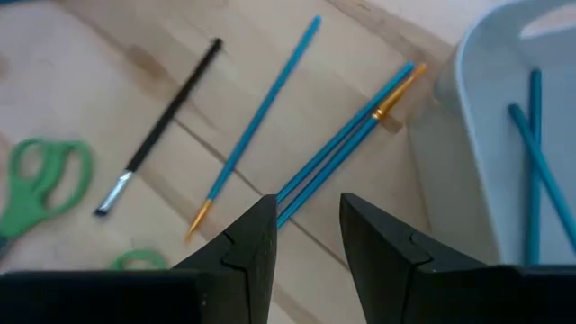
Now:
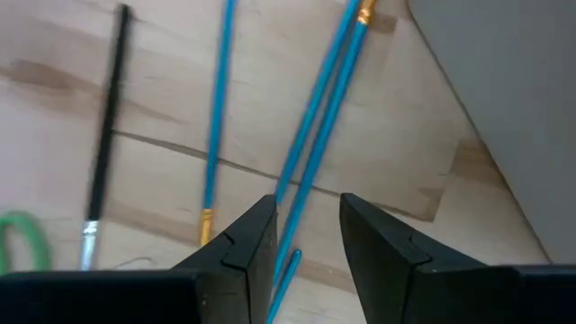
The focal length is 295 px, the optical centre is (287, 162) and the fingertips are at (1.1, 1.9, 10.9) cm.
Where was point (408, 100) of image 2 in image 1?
[383, 188]
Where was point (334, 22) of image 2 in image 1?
[356, 107]
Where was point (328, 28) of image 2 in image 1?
[349, 110]
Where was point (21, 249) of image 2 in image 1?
[72, 169]
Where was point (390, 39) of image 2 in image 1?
[391, 137]
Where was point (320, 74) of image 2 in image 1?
[332, 139]
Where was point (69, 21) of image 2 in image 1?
[180, 35]
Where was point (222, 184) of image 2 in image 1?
[227, 187]
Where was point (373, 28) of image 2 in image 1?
[382, 124]
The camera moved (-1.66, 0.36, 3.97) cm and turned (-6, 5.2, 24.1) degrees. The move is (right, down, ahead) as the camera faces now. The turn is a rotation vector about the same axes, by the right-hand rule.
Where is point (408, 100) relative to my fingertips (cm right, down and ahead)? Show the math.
Match in image 1: (383, 188)
Lens distortion: small
Without the rotation = (383, 188) rotated by (6, -5.2, -24.1) degrees = (351, 123)
Parallax in x = 351 - 408 = -57 px
Pixels from centre = 351 - 287 = 64 px
Depth = (focal length * move right - pixels from centre * move ahead) / parallax = (295 * (-1.66) - 64 * 3.97) / (-57) = (-489.7 - 254.08) / (-57) = -743.78 / (-57) = 13.0 cm
Right of the camera = (x - centre x) * depth / focal length = (408 - 287) * 13.0 / 295 = 5.3 cm
Down from the camera = (y - centre y) * depth / focal length = (100 - 162) * 13.0 / 295 = -2.7 cm
From the fingertips = (right, down, depth) - fingertips = (5.3, -2.7, 13.0) - (1.1, 1.9, 10.9) = (4.2, -4.6, 2.1) cm
If I closed now, would that point be between the fingertips? no
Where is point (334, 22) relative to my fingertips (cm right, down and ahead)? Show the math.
Match in image 1: (356, 107)
Lens distortion: small
Without the rotation = (356, 107) rotated by (6, -5.2, -24.1) degrees = (295, 58)
Parallax in x = 295 - 334 = -39 px
Pixels from centre = 295 - 287 = 8 px
Depth = (focal length * move right - pixels from centre * move ahead) / parallax = (295 * (-1.66) - 8 * 3.97) / (-39) = (-489.7 - 31.76) / (-39) = -521.46 / (-39) = 13.4 cm
Right of the camera = (x - centre x) * depth / focal length = (334 - 287) * 13.4 / 295 = 2.1 cm
Down from the camera = (y - centre y) * depth / focal length = (22 - 162) * 13.4 / 295 = -6.4 cm
From the fingertips = (right, down, depth) - fingertips = (2.1, -6.4, 13.4) - (1.1, 1.9, 10.9) = (1.0, -8.3, 2.5) cm
If I closed now, would that point be between the fingertips? no
